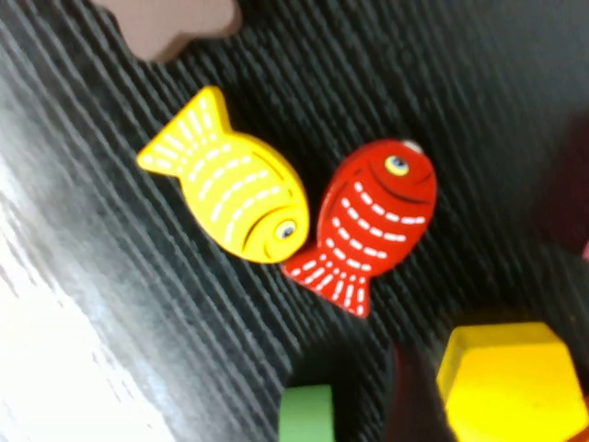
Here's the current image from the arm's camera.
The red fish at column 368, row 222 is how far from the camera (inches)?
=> It's about 5.0in away.
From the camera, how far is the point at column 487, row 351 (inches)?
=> 5.1in.
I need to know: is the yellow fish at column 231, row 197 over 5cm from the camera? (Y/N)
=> Y
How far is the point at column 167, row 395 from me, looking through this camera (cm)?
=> About 15.0cm.
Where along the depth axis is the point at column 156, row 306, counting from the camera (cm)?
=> Approximately 14.4cm.
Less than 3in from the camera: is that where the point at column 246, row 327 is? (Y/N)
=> N
